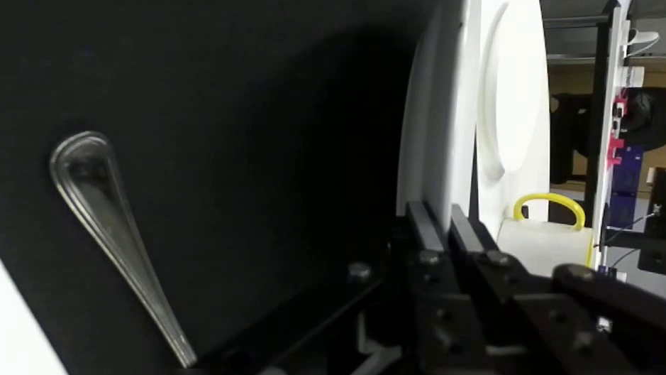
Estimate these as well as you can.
### The spot at pixel 558,356 to the metal utensil @ 113,226, how far?
12.4 centimeters

### The spot at pixel 574,240 to the spot at pixel 644,35, how far?
174.3 centimeters

### The spot at pixel 123,319 to the spot at pixel 93,312, how far?
1.1 centimeters

### The spot at pixel 214,60 to the spot at pixel 626,194, how far?
293.8 centimeters

